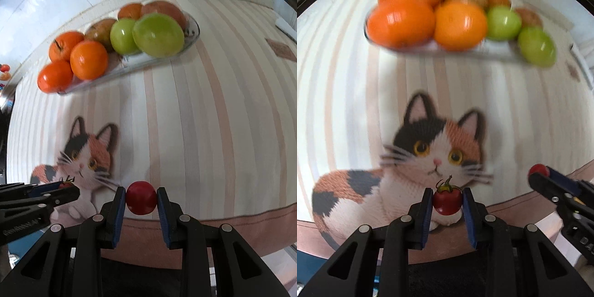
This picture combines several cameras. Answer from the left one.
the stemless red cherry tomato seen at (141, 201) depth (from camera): 0.105 meters
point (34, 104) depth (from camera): 0.272 meters
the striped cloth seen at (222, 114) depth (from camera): 0.145 meters
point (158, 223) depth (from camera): 0.150 meters
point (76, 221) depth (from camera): 0.185 meters
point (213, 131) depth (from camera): 0.146 meters
